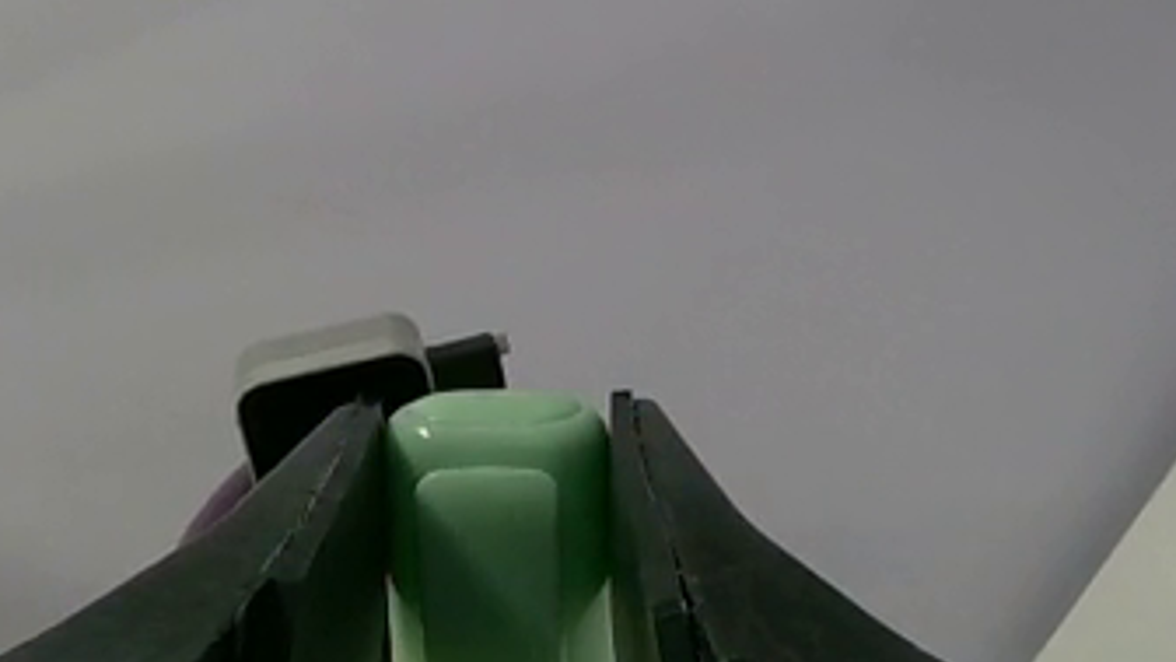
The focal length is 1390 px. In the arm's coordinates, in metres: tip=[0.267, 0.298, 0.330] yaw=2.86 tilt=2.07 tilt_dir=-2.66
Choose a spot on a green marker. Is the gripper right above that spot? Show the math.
Green marker: pixel (498, 618)
Spot straight below the gripper: (500, 437)
Offset right in the image ~ -0.014 m
Offset up in the image ~ -0.006 m
Image right, in the arm's axes = (cos(yaw), sin(yaw)) = (cos(2.86), sin(2.86)) = (-0.961, 0.278)
Image up, in the arm's axes = (-sin(yaw), cos(yaw)) = (-0.278, -0.961)
Move = offset right * image right + offset up * image up = -0.014 * (-0.961, 0.278) + (-0.006) * (-0.278, -0.961) = (0.015, 0.002) m
New position = tip + move = (0.267, 0.298) + (0.015, 0.002) = (0.282, 0.300) m
Length of the move = sqrt(0.015**2 + 0.002**2) = 0.015 m
Lined up (within 0.02 m)? 0.015 < 0.02, so yes
